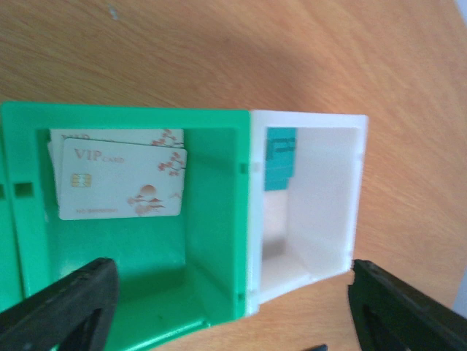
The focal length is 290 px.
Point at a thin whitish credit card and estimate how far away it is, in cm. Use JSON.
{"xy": [111, 179], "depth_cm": 20.0}
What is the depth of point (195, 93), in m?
0.234
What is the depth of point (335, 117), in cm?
21.6
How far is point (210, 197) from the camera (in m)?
0.205
